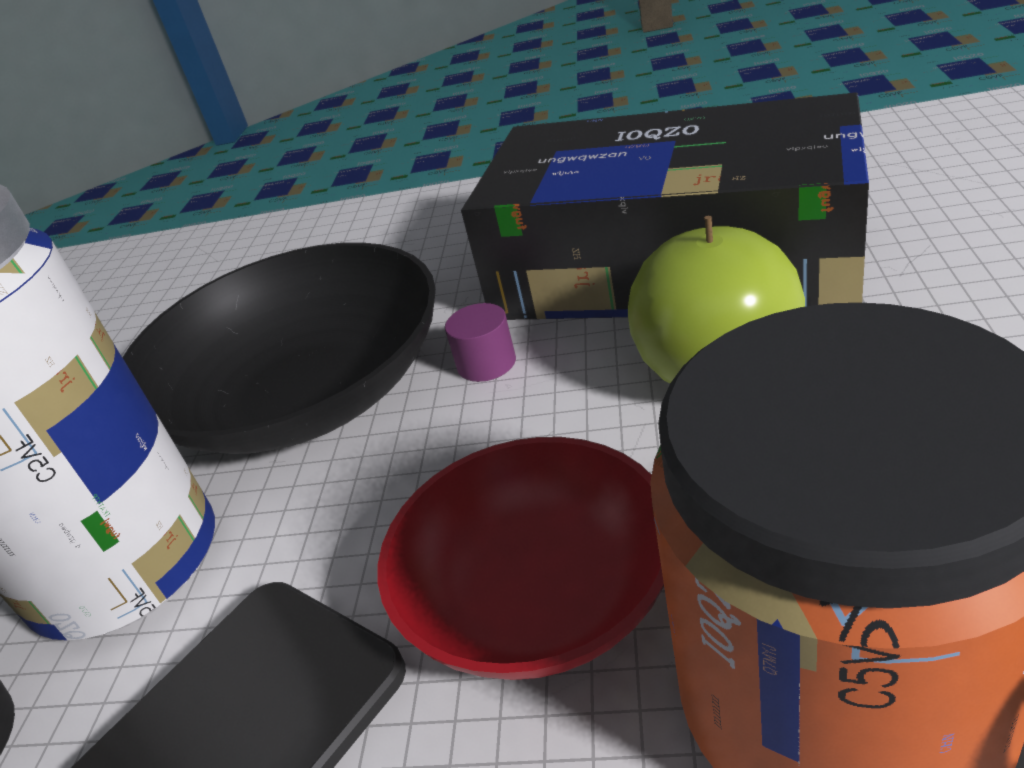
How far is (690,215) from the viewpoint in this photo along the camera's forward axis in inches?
14.16

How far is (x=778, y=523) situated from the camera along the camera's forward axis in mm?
153

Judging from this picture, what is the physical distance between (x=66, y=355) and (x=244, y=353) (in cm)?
17.1

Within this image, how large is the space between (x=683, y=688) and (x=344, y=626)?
0.117 meters

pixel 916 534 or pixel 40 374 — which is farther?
pixel 40 374

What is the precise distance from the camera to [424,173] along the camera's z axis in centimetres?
251.0

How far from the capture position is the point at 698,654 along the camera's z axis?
7.54 inches

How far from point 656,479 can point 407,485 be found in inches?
6.55

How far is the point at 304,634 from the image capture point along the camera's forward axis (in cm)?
28.1

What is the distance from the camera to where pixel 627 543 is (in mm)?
283

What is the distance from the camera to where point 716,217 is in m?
0.357

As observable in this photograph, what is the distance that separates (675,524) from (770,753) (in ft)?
0.193

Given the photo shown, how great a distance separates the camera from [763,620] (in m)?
0.161

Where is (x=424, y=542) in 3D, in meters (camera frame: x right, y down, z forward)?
(-0.030, 0.055, 0.292)

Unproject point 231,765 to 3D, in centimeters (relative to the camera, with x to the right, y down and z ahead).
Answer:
(-8.3, 11.3, 24.8)

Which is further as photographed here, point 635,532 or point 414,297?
point 414,297

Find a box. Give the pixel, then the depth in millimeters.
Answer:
[659, 184], 365 millimeters

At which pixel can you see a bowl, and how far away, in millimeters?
[523, 558], 293 millimeters

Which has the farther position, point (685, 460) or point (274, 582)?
point (274, 582)
